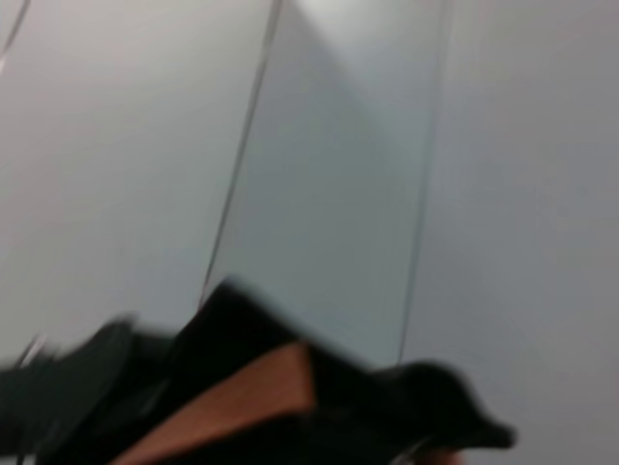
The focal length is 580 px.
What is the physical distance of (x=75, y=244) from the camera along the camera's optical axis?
2.607 feet

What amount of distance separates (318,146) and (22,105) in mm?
400

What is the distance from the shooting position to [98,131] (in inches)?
32.52

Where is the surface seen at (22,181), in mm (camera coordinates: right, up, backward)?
(-372, 66, -750)

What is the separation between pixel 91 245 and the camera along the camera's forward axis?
0.810 meters

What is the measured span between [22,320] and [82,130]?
0.263 m

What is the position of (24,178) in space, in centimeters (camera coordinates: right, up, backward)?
(-37.0, 7.0, -75.2)

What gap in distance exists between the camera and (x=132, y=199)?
0.856 meters

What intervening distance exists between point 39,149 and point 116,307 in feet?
0.773

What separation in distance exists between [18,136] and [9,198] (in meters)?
0.080

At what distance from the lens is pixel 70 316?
0.784 meters

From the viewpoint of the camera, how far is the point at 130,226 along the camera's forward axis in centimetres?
85.2

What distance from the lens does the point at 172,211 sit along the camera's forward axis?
35.53 inches

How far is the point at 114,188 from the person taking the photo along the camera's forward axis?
83.8 cm

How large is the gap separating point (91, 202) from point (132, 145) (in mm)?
106

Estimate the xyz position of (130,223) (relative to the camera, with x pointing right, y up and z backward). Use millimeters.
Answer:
(-270, 15, -853)

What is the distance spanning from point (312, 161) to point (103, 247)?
32.4cm

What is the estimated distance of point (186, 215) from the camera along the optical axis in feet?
3.015
